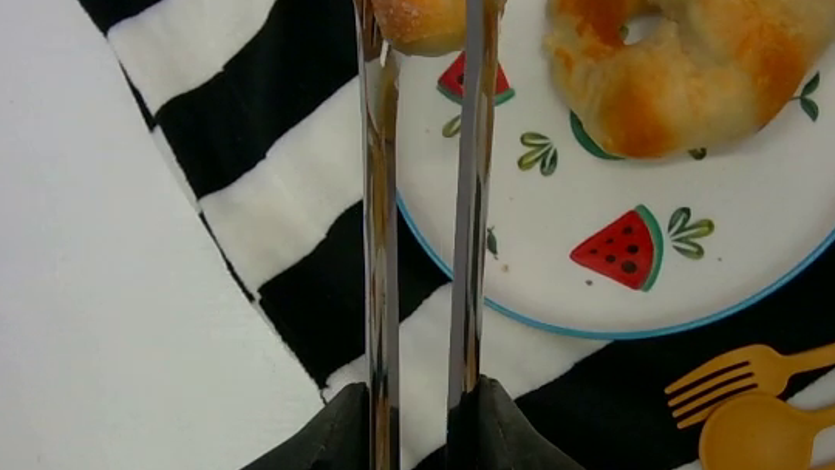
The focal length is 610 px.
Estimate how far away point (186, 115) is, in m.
0.322
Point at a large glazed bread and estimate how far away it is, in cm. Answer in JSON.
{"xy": [753, 10], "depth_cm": 20.5}
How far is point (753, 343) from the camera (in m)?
0.239
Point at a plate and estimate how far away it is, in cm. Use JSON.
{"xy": [608, 248], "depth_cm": 25.8}
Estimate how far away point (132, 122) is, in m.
0.344
